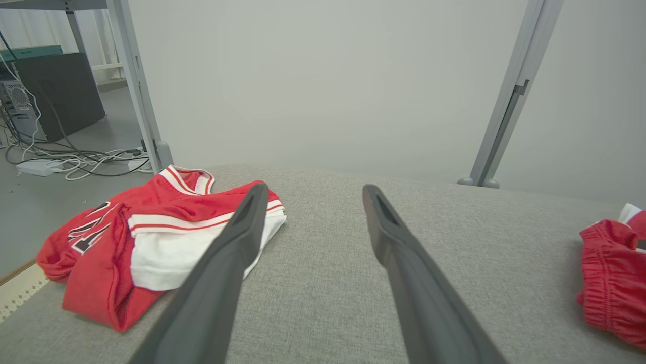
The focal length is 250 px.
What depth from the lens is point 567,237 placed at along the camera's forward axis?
27.6 centimetres

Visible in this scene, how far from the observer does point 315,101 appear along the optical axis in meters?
0.66

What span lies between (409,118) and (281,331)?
22.67 inches

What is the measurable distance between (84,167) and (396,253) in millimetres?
1543

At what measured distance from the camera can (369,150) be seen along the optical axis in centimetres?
69.3

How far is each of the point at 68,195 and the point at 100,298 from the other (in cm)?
114.9

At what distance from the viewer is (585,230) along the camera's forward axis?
0.22 m

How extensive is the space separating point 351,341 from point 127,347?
0.16 meters

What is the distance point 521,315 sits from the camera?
19.3 centimetres

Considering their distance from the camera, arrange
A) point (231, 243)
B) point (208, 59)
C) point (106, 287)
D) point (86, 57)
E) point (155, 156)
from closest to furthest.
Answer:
point (231, 243)
point (106, 287)
point (208, 59)
point (155, 156)
point (86, 57)

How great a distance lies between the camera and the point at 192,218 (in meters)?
0.25

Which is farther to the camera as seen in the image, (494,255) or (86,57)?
(86,57)

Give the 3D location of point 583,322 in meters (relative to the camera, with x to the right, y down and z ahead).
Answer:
(0.210, 0.119, 0.185)

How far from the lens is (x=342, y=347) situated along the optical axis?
17.5 centimetres

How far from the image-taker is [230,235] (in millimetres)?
76

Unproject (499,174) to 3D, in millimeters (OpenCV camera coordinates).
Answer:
(478, -2, 660)

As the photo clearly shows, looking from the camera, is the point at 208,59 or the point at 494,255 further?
the point at 208,59
